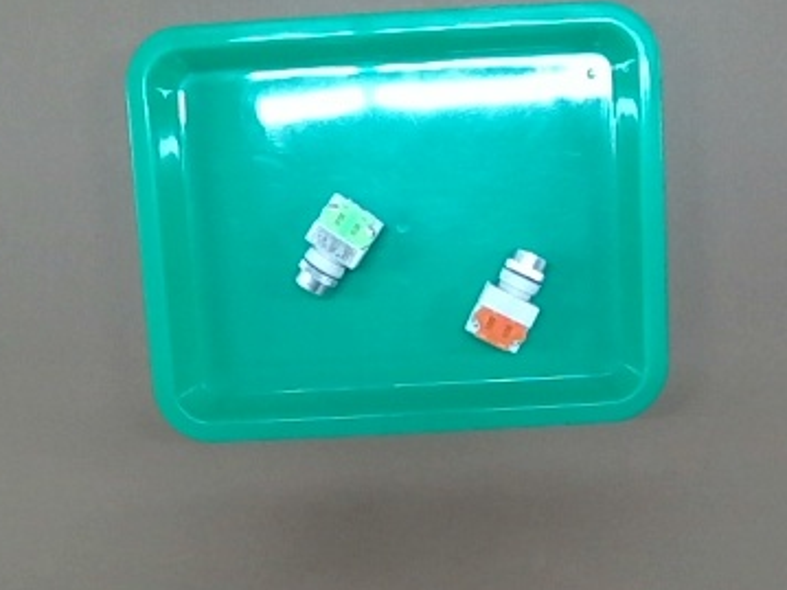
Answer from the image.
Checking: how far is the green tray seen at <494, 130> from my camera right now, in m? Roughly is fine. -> about 0.55 metres
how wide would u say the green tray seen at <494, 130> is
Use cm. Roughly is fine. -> about 33 centimetres
